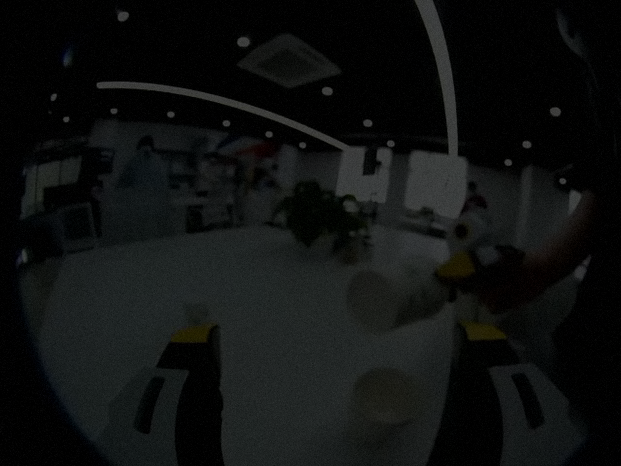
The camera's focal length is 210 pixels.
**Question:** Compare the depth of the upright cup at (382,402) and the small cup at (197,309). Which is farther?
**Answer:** The small cup

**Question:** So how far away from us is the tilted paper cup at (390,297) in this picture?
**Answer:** 14 centimetres

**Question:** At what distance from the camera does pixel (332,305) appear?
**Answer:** 50 centimetres

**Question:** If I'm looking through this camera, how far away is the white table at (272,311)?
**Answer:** 44 centimetres

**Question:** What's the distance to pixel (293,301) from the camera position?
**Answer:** 50 centimetres

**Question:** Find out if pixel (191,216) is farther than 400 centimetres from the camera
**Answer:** No

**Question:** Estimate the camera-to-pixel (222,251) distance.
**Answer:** 76 centimetres

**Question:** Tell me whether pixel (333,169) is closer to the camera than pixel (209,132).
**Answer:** No

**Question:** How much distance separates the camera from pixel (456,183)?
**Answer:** 444 centimetres

